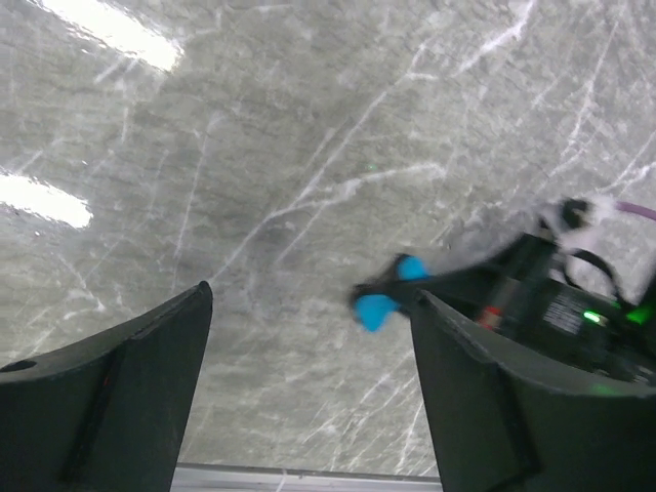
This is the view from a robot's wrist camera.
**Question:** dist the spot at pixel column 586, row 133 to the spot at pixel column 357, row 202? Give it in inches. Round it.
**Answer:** 10 in.

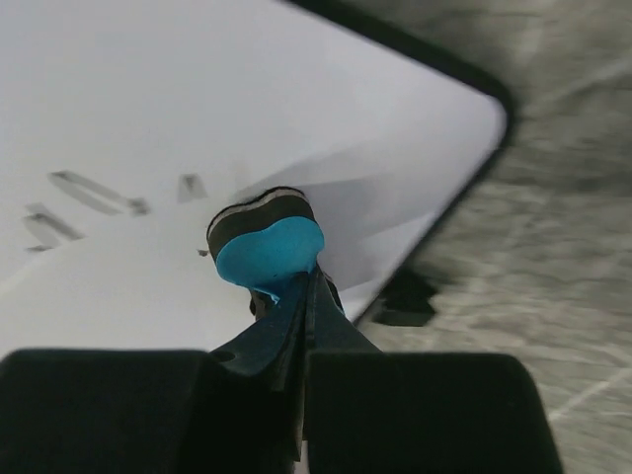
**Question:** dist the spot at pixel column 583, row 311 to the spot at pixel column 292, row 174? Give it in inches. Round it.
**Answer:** 5 in.

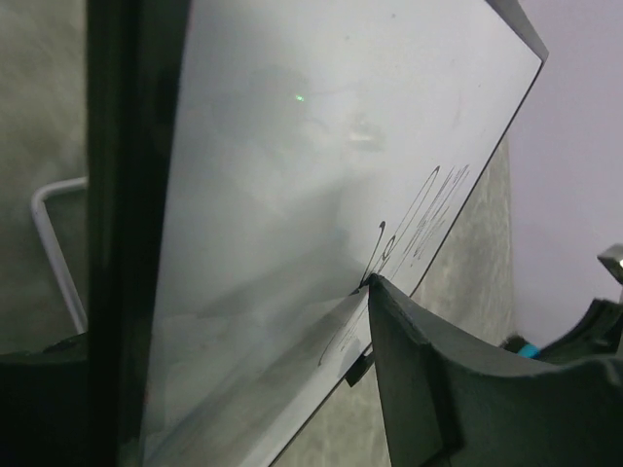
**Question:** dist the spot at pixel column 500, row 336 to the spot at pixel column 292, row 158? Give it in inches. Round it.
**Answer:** 29 in.

